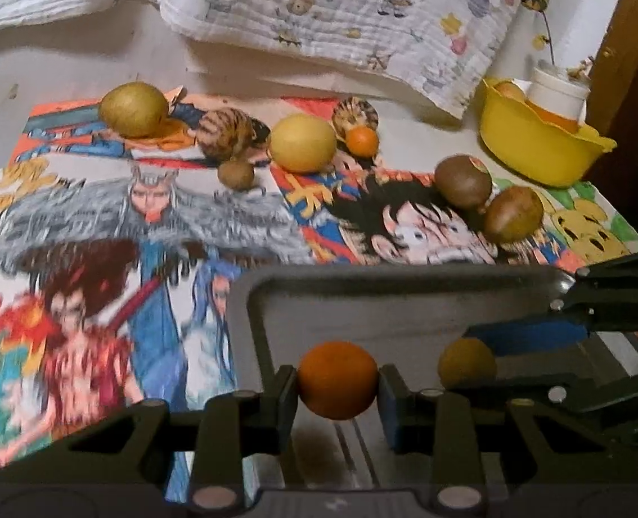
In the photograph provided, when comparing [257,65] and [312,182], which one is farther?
[257,65]

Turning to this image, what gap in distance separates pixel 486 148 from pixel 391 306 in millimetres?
422

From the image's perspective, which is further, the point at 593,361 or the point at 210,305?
the point at 593,361

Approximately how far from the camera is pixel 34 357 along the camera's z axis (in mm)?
173

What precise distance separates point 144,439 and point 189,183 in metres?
0.273

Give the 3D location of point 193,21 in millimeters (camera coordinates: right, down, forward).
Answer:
(-117, -218, 325)

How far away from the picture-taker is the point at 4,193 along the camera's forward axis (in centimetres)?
23.4

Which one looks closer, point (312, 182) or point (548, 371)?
point (548, 371)

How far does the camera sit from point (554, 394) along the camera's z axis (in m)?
0.129

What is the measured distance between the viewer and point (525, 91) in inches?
20.82

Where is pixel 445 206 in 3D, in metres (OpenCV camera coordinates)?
(0.124, -0.053, 0.398)

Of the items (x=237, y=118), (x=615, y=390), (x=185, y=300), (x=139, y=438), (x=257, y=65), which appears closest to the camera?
(x=139, y=438)

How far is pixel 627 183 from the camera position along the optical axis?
2.135ft

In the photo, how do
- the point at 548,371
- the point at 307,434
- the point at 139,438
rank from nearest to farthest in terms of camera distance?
the point at 139,438, the point at 307,434, the point at 548,371

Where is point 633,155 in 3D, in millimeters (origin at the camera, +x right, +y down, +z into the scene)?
(581, -200, 597)

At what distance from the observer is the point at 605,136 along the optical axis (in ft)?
1.768

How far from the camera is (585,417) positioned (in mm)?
115

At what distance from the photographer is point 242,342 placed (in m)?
0.205

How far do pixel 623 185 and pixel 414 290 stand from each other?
666mm

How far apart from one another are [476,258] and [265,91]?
1.039ft

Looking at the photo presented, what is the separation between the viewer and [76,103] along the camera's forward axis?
38.9 cm

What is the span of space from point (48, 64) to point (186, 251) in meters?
0.314

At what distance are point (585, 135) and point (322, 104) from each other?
0.407 metres
